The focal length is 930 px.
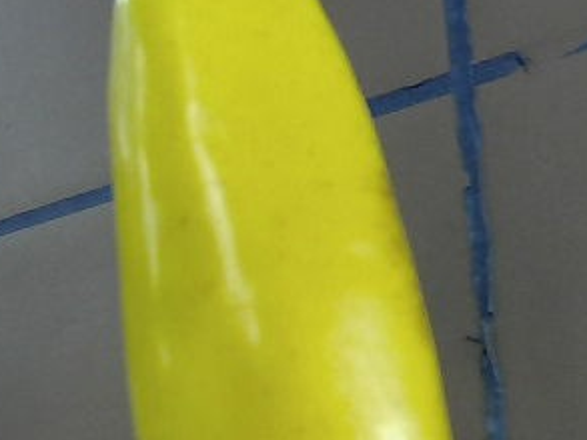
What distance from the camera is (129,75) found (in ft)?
0.457

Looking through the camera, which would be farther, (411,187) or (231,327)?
(411,187)

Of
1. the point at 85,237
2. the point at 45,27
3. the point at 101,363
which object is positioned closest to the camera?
the point at 101,363

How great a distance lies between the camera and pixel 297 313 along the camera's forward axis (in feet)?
0.374

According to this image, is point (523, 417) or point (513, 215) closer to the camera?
point (523, 417)

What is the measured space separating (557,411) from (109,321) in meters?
0.215

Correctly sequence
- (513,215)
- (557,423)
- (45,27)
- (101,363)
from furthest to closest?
(45,27), (101,363), (513,215), (557,423)

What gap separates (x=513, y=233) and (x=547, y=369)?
5.4 cm

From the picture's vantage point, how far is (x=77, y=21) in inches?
20.99

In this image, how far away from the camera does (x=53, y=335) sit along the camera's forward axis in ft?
1.489

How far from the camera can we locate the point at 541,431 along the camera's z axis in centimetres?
31.9

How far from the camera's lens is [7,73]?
55.1 cm

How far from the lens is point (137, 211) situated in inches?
5.08

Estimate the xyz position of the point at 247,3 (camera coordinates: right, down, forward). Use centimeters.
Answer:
(-0.7, -3.2, 14.2)

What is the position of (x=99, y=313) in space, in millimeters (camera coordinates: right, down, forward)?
(-94, 45, 443)

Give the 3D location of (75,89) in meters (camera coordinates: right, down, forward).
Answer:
(-0.120, -0.072, 0.513)

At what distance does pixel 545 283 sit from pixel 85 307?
223mm

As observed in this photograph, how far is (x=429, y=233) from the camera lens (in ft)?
1.210

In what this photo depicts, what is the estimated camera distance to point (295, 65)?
13.7cm

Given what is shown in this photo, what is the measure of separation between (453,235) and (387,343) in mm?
253

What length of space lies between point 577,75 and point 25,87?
1.034ft

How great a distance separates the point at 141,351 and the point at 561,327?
0.236 meters

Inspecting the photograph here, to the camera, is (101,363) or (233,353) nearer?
(233,353)
